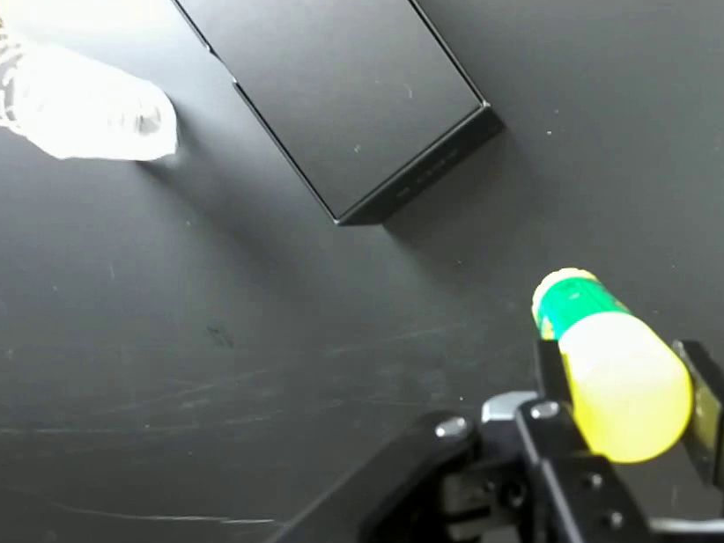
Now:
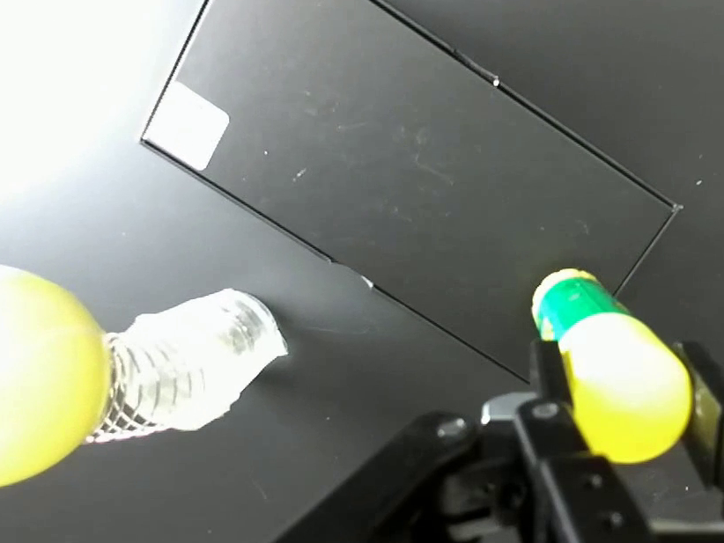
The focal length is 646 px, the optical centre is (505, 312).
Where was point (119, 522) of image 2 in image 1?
out of view
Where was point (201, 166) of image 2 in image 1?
out of view
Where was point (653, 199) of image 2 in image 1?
[468, 90]
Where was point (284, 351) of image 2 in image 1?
[174, 152]
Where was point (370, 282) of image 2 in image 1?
[234, 80]
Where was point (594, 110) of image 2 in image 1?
[485, 43]
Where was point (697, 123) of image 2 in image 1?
[562, 83]
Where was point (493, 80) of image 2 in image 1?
out of view
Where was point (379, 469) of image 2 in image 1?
on the gripper
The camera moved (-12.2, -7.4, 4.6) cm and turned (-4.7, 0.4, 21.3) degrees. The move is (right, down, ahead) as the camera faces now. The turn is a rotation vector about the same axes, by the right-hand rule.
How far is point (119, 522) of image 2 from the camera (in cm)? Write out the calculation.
Match in image 1: out of view, so can't triangulate
Estimated depth ≈ 40.1 cm
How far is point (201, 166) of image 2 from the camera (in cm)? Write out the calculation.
Match in image 1: out of view, so can't triangulate
Estimated depth ≈ 26.3 cm
